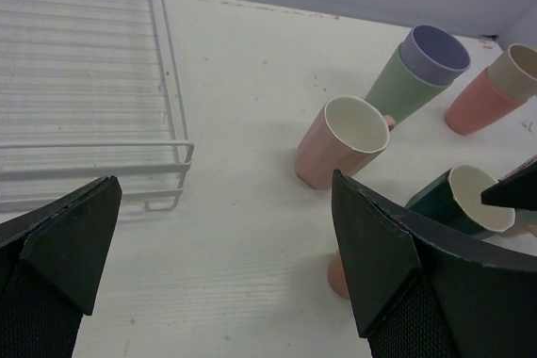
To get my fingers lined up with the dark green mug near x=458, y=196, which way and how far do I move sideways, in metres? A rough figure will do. 0.25 metres right or so.
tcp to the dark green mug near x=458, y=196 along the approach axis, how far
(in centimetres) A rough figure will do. Still 14 centimetres.
